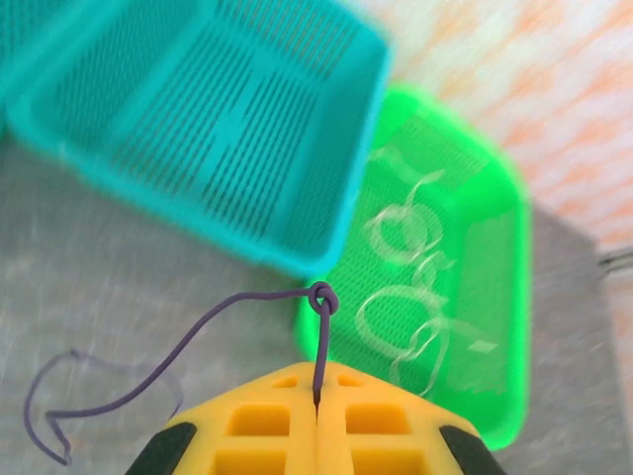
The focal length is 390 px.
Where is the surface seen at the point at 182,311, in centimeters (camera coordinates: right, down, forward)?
(-12.0, 6.8, 36.1)

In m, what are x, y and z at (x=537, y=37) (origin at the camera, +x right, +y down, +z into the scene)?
(0.276, -0.246, 0.470)

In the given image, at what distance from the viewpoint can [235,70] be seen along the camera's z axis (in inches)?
19.01

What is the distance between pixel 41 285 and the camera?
31.5 cm

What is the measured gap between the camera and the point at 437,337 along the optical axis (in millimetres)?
486

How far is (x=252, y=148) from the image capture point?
17.91 inches

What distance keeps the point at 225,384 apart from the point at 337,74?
406 millimetres

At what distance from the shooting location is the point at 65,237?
1.100 feet

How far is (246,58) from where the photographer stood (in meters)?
0.497

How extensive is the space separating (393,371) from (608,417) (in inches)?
17.10

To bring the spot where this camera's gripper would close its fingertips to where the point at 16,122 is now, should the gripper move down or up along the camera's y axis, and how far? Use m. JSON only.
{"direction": "up", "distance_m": 0.110}

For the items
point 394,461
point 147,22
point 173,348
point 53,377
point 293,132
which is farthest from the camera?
point 293,132

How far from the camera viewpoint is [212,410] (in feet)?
0.225

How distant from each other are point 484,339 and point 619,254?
0.566m

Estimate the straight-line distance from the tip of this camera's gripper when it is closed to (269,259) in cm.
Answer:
21.2

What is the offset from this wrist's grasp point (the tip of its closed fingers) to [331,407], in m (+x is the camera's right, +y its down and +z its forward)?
(0.002, -0.004, -0.024)

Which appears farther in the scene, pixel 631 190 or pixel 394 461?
pixel 631 190

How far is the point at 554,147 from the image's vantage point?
61.0cm

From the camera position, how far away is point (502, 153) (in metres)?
0.640

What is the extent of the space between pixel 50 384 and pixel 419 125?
18.97 inches

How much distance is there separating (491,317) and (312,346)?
259mm

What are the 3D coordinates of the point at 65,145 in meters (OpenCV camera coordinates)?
(-0.165, -0.062, 0.259)

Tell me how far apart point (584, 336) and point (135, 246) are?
70.9 centimetres

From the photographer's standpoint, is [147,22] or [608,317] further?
[608,317]

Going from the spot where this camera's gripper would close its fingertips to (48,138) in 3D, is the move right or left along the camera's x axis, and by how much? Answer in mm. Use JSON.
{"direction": "left", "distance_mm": 177}

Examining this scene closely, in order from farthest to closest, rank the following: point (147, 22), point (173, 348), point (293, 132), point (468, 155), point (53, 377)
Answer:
1. point (468, 155)
2. point (293, 132)
3. point (147, 22)
4. point (173, 348)
5. point (53, 377)

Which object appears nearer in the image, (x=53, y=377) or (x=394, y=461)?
(x=394, y=461)
